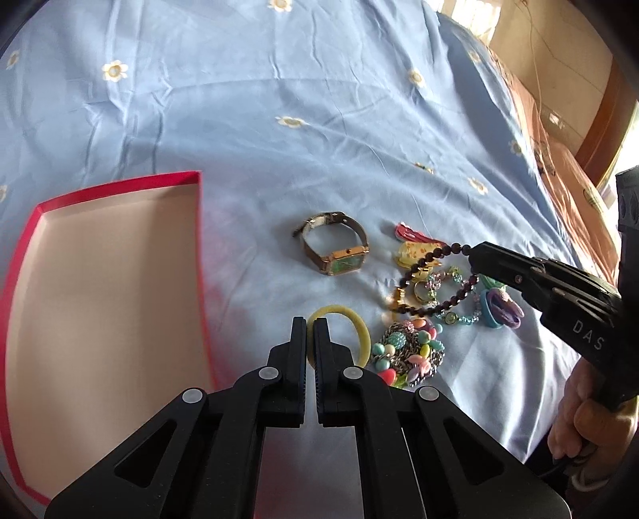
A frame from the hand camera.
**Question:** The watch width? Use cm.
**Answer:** 6.3 cm.

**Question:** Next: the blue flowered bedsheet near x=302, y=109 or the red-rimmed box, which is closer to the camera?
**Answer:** The red-rimmed box.

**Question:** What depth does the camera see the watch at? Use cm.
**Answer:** 19.3 cm.

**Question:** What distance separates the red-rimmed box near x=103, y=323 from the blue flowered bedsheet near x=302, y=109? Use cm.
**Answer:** 39.2 cm.

